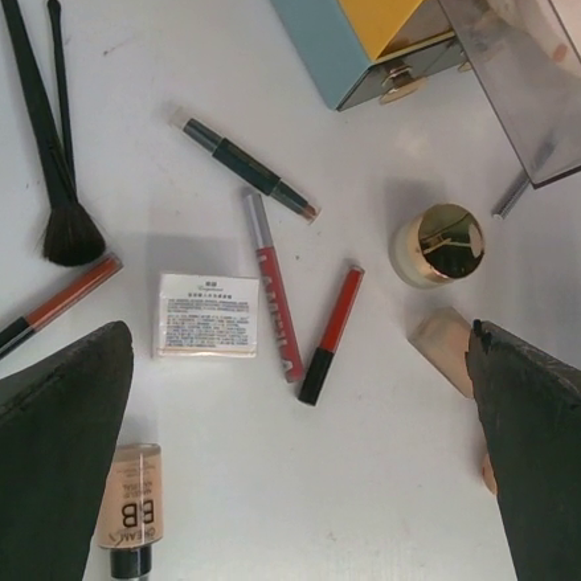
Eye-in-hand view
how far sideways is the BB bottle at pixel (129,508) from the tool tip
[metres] left by 0.096 m
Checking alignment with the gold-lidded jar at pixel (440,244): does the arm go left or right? right
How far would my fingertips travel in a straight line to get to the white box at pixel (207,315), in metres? 0.186 m
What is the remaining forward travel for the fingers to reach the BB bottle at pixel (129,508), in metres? 0.015 m
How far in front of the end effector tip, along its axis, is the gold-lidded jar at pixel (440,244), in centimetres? 18.3 cm
